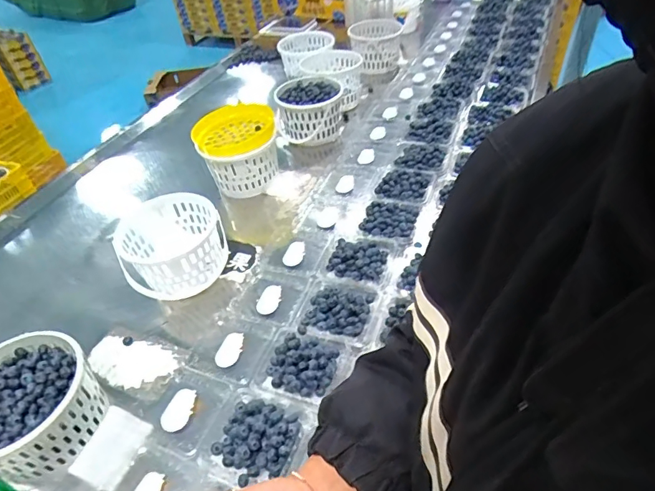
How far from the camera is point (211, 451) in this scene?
0.582 metres

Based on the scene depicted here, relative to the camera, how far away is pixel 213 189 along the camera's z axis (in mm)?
1258

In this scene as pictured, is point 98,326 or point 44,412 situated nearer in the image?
point 44,412

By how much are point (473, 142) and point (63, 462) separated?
1024 mm

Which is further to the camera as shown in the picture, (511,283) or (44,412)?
(44,412)

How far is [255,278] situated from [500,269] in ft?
2.115

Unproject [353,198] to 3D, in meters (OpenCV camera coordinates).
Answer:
(0.057, -0.103, 0.959)

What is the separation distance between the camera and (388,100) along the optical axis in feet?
4.400

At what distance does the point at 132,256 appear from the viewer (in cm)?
81.6

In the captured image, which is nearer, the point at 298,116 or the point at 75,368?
the point at 75,368

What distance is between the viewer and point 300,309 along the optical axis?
0.727 metres

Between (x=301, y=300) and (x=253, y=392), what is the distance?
0.579 ft

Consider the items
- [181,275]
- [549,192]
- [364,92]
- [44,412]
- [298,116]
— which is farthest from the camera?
[364,92]

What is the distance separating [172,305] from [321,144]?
0.575 metres

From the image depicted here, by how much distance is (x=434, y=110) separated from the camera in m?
1.185

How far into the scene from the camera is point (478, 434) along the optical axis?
0.644 feet

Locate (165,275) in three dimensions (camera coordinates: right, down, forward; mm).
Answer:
(-283, 53, 765)

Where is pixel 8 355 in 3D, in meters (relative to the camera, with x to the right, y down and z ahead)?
(-0.454, 0.157, 0.623)

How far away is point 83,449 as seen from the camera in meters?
0.601

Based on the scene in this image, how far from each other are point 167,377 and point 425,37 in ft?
5.166

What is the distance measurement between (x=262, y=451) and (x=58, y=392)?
29.0cm

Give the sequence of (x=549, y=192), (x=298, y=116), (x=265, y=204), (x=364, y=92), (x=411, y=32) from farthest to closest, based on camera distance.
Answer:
1. (x=411, y=32)
2. (x=364, y=92)
3. (x=298, y=116)
4. (x=265, y=204)
5. (x=549, y=192)

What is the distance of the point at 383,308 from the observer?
0.705 metres
